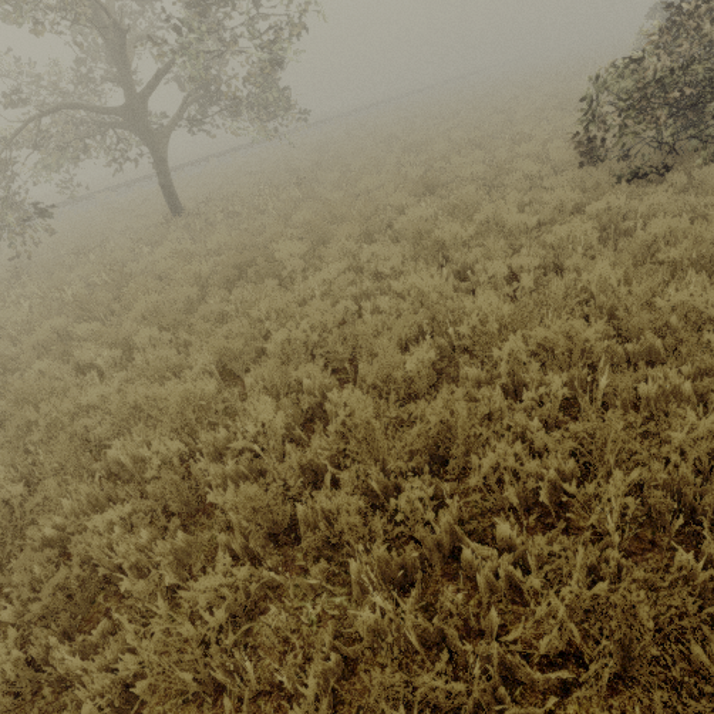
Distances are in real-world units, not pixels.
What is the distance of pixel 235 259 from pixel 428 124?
17133mm

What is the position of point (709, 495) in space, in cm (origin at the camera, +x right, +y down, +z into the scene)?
(228, 90, 279)

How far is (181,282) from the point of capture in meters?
8.88

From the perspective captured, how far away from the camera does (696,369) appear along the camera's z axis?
3.82 m

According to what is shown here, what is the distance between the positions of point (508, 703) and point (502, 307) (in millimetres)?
3397

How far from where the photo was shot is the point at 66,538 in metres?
4.29

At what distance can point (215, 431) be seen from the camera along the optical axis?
498cm

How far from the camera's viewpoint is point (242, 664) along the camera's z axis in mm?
2923

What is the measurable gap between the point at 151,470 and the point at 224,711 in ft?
8.74

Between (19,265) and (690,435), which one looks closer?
(690,435)

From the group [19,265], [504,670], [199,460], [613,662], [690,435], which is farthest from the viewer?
[19,265]

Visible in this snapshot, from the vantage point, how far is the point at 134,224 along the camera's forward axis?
16.1 metres

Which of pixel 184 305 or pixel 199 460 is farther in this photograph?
pixel 184 305

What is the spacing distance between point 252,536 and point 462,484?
1688 mm

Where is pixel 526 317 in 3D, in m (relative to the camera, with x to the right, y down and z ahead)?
(1.98, -0.46, 5.13)

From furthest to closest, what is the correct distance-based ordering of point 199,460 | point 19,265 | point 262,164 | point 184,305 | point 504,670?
point 262,164
point 19,265
point 184,305
point 199,460
point 504,670

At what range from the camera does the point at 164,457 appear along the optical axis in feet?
15.2

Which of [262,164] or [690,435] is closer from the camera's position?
[690,435]

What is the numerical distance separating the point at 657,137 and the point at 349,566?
9.45 metres

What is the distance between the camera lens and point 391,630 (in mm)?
2744

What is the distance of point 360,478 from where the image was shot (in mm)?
3731

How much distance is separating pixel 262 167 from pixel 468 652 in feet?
76.6

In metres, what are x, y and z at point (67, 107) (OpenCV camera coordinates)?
(-8.10, -7.05, 13.44)
